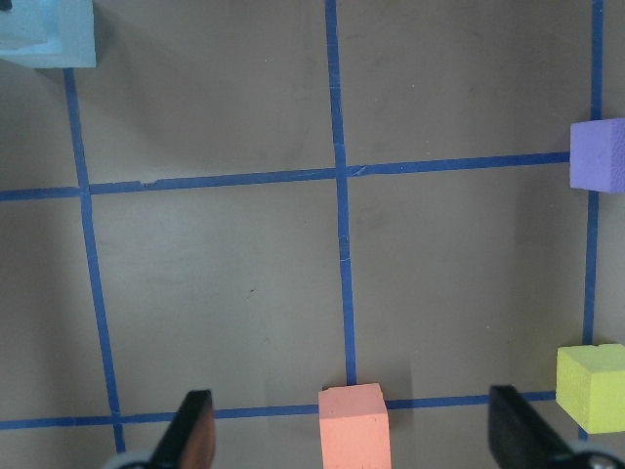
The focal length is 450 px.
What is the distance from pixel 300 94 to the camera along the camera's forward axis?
41.5cm

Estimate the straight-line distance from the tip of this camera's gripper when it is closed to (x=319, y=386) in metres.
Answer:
0.32

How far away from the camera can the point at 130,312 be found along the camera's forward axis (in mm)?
450

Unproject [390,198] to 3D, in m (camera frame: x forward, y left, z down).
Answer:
(0.430, -0.071, -0.034)

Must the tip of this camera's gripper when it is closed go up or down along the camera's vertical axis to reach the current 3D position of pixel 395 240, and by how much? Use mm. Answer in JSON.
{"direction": "up", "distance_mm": 52}

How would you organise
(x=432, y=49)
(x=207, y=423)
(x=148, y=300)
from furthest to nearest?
(x=148, y=300) > (x=432, y=49) > (x=207, y=423)

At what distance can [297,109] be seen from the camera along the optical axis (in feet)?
1.37

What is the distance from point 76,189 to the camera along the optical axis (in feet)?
1.42

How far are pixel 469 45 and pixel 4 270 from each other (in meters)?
0.49

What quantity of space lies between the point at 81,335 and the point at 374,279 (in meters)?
0.30

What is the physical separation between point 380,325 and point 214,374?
17.5 centimetres

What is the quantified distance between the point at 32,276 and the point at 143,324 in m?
0.12

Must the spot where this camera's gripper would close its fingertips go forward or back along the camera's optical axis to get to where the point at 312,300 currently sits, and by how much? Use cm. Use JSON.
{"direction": "forward", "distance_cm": 28.6}

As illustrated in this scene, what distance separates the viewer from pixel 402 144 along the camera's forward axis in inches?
16.59

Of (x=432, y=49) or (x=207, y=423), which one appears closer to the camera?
(x=207, y=423)

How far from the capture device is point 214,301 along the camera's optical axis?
0.45 metres

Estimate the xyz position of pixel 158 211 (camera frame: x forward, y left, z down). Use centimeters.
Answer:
(43.4, 14.9, -2.2)

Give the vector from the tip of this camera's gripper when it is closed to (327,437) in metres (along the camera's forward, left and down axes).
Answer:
(0.245, 0.000, 0.123)

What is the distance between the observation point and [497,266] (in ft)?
1.44

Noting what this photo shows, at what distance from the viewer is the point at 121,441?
1.548 feet

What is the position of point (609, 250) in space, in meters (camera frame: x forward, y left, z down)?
(0.436, -0.285, 0.015)

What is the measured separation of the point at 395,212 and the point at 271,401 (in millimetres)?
228

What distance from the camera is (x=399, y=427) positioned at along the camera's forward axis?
467 millimetres

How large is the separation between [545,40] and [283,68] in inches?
9.30

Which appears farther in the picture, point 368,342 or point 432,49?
point 368,342

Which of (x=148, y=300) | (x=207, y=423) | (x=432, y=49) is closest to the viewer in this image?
(x=207, y=423)

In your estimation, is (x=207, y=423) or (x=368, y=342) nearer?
(x=207, y=423)
